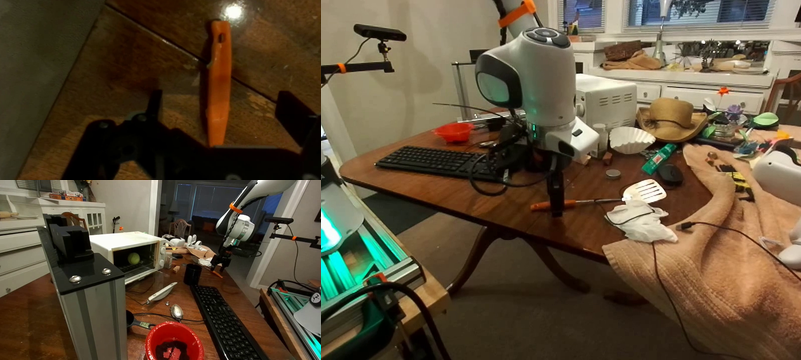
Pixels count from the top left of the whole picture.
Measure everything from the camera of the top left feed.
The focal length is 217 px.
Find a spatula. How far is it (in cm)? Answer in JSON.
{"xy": [220, 87], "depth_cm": 15.9}
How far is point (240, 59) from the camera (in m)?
0.171
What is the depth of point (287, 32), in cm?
17.2
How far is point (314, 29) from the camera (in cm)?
17.6
